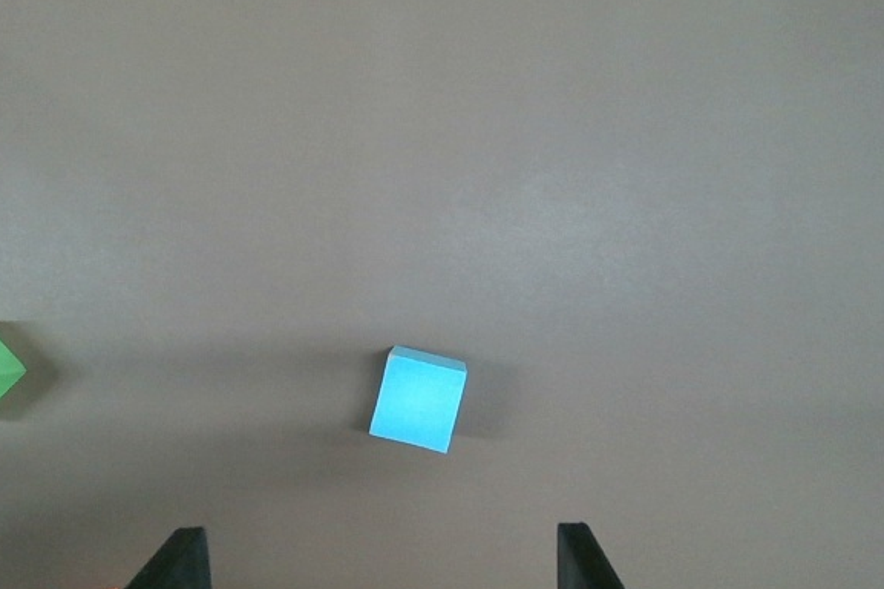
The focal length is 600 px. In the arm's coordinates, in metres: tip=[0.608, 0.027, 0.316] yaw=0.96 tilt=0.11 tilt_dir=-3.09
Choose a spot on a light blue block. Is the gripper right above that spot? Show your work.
Light blue block: at (417, 405)
Spot straight below the gripper: (429, 388)
Offset right in the picture ≈ -0.009 m
Offset up in the picture ≈ -0.012 m
Picture right, in the arm's axes = (cos(yaw), sin(yaw)) = (cos(0.96), sin(0.96)) = (0.574, 0.819)
Picture up, in the arm's axes = (-sin(yaw), cos(yaw)) = (-0.819, 0.574)
Move = offset right * picture right + offset up * picture up = -0.009 * (0.574, 0.819) + (-0.012) * (-0.819, 0.574) = (0.005, -0.014) m
Goal = tip + move = (0.608, 0.027) + (0.005, -0.014) = (0.613, 0.013) m
Distance to move = sqrt(0.005^2 + (-0.014)^2) = 0.015 m
Lined up (within 0.02 m)? 0.015 < 0.02, so yes
